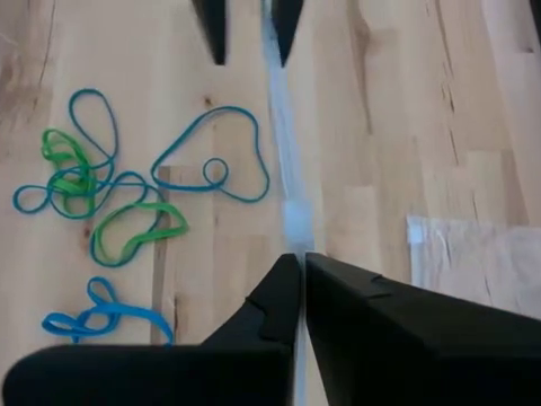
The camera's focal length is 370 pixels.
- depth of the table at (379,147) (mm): 313
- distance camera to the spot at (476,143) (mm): 324
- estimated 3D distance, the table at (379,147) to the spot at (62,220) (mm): 260
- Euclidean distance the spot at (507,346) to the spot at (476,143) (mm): 330
